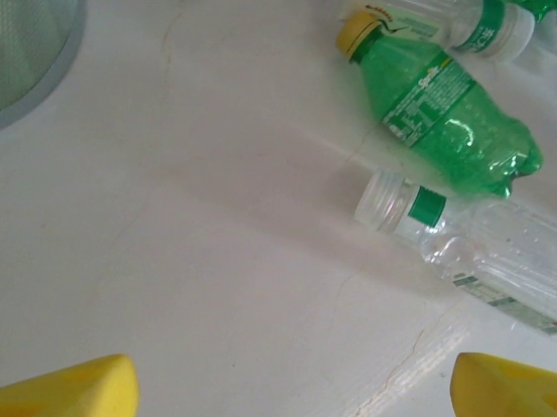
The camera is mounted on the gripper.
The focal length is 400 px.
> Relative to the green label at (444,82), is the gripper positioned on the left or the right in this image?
left
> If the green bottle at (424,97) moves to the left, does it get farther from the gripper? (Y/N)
N
